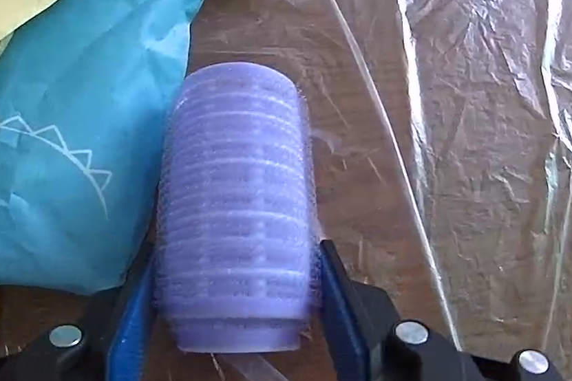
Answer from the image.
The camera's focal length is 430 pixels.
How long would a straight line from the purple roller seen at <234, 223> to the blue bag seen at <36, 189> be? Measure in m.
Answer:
Around 0.058 m.
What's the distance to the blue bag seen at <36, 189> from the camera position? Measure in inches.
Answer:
Around 4.3 in.
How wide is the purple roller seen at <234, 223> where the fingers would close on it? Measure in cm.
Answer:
Around 3.9 cm.
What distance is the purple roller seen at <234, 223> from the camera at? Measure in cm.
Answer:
Around 9.5 cm.
